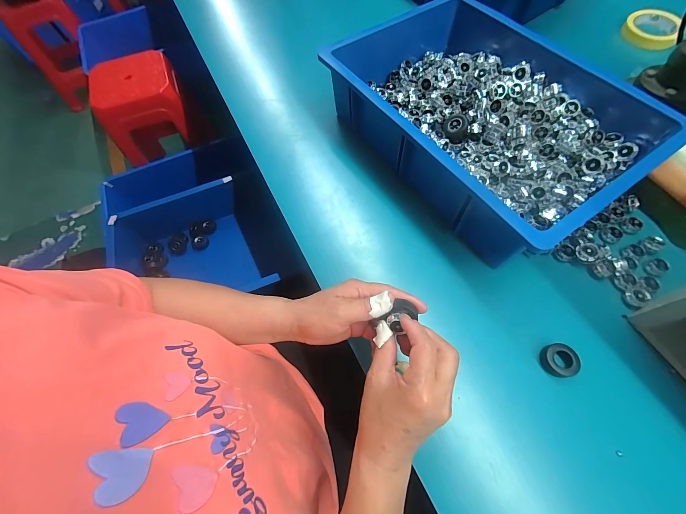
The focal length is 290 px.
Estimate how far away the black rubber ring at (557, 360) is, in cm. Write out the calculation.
Edges: (539, 360), (580, 360)
Physical size ≈ 4.9 cm
Size in the image = 580 - 539 = 41 px
Distance from the camera = focal length × physical size / size in the image = 290 × 4.9 / 41 = 34.7 cm
